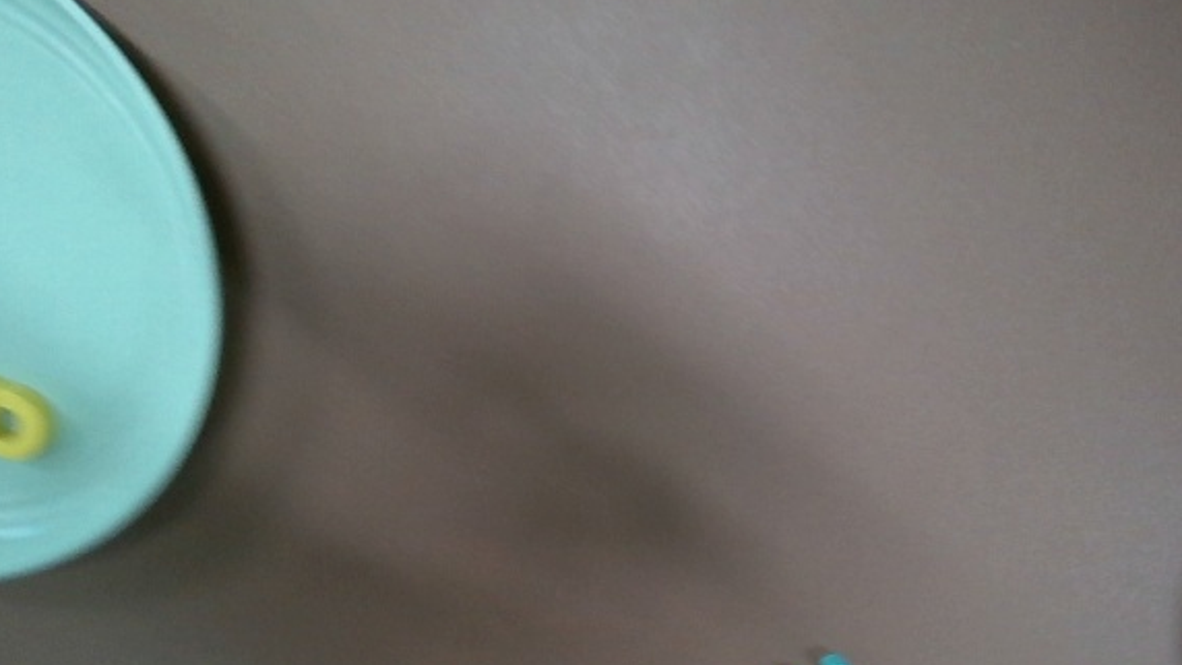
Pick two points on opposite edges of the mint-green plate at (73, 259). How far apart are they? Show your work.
True span ≈ 15.9 cm
Edge pixels: (74, 3), (74, 554)
Span in the image = 554 - 3 = 551 px
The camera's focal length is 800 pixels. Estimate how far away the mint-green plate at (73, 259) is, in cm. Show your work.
Distance = focal length * true span / span in the image = 800 * 15.9 / 551 = 23.1 cm
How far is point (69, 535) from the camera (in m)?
0.25
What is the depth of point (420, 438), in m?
0.27
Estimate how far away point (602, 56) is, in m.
0.24
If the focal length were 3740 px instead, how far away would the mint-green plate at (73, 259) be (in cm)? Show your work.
Distance = focal length * true span / span in the image = 3740 * 15.9 / 551 = 107.9 cm
